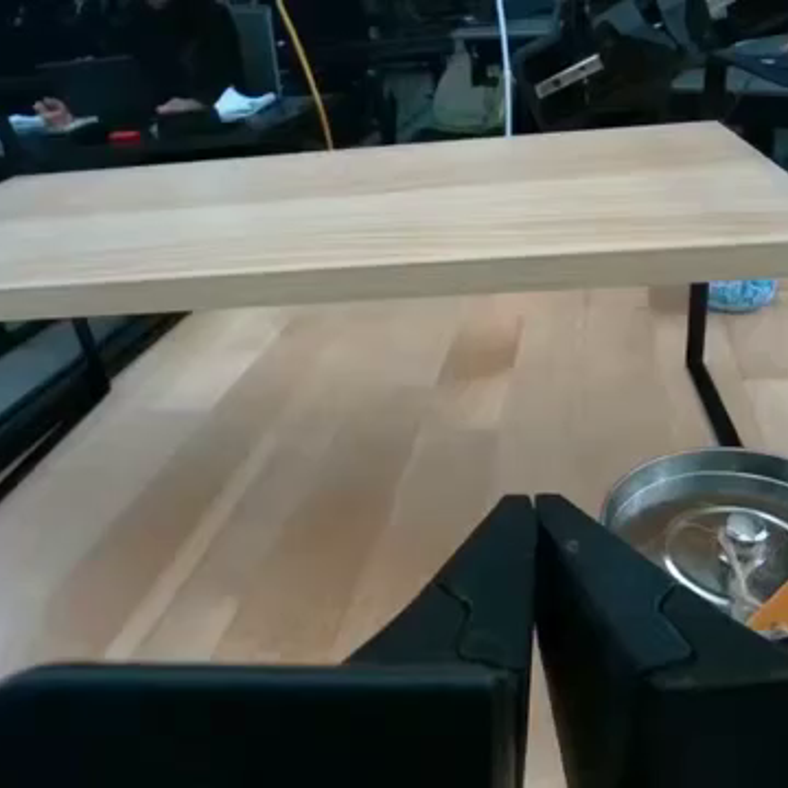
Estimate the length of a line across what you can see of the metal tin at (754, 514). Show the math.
True size: about 4.3 cm
Endpoints: (754, 452), (754, 600)
Apparent size = 600 - 452 = 148 px
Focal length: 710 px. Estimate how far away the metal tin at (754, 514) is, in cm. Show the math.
Distance = focal length * true size / apparent size = 710 * 4.3 / 148 = 20.6 cm
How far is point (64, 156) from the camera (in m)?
2.036
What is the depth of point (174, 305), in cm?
23.5
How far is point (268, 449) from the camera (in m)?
0.415
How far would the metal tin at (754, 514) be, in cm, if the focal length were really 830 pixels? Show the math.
Distance = focal length * true size / apparent size = 830 * 4.3 / 148 = 24.1 cm
